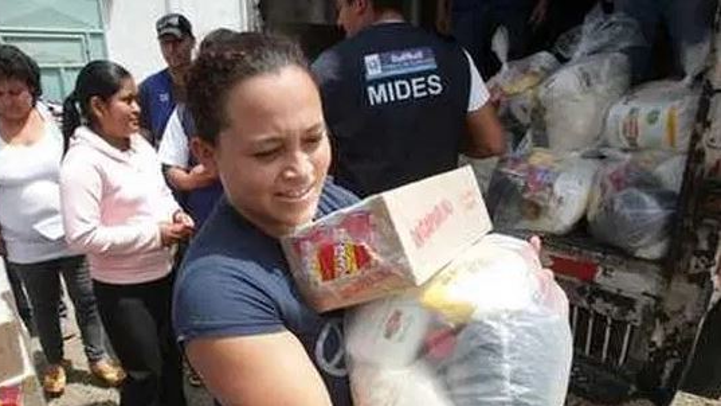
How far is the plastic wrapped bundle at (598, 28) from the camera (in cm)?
259.8
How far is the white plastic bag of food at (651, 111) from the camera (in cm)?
221.5
